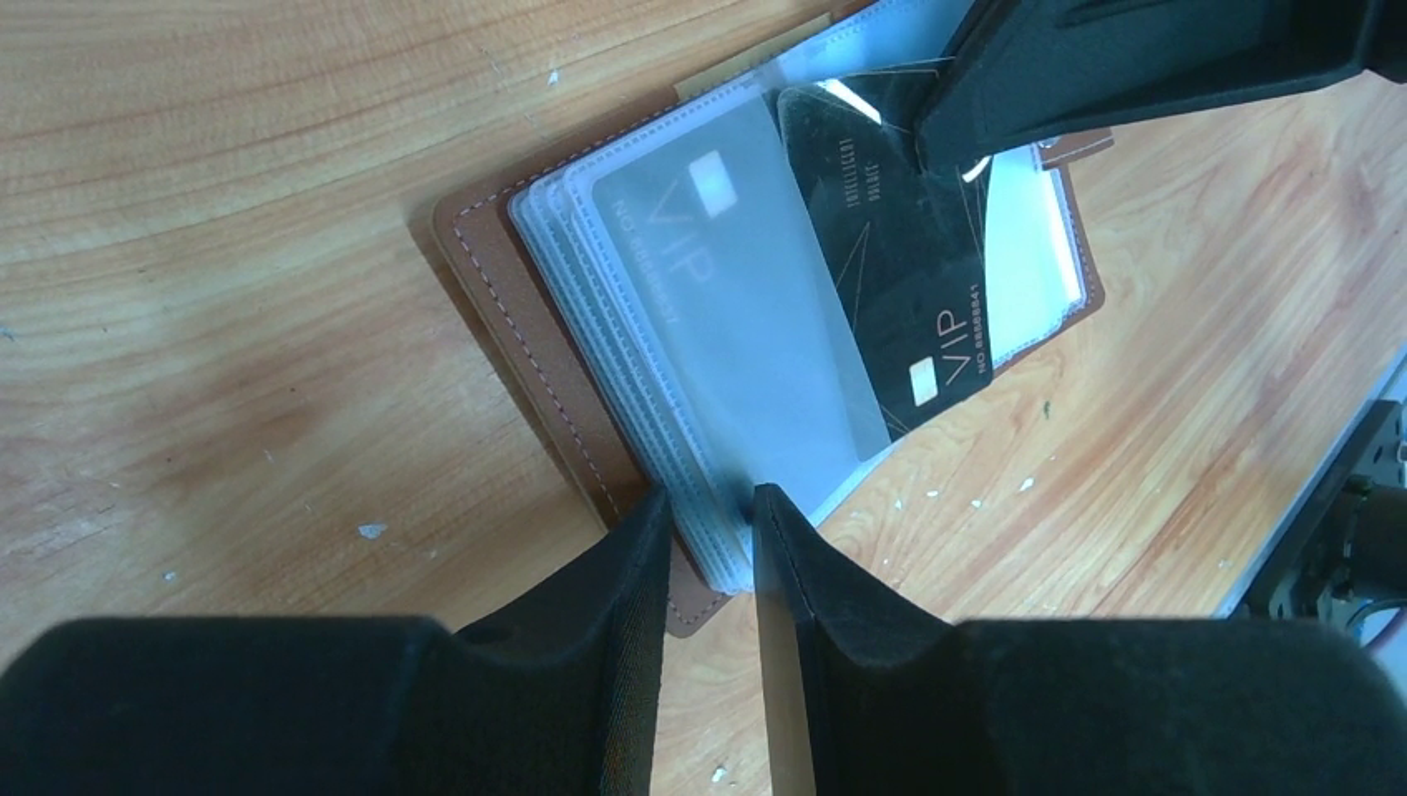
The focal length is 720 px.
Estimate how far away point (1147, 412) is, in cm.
27.3
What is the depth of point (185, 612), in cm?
11.0
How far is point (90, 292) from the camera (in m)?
0.101
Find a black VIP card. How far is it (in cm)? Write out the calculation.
Pixel: (896, 211)
Edges: (856, 77), (972, 392)
Span in pixels = √((972 − 856)² + (392 − 77)²) = 336 px
Real span ≈ 8.3 cm
Depth = focal length × real span ÷ span in pixels = 720 × 8.3 ÷ 336 = 17.8 cm
